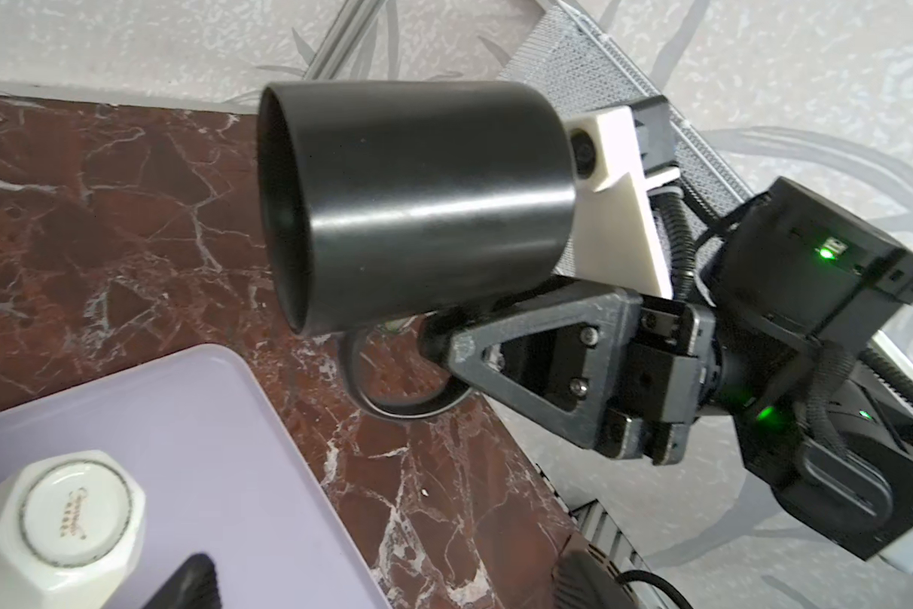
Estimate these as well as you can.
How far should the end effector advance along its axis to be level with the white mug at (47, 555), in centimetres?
8.9 centimetres
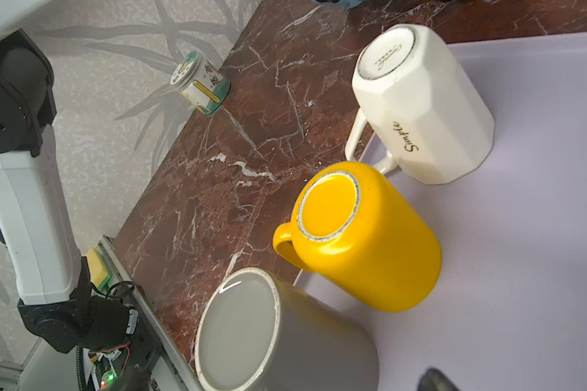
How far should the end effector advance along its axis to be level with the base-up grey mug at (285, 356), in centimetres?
8.2 centimetres
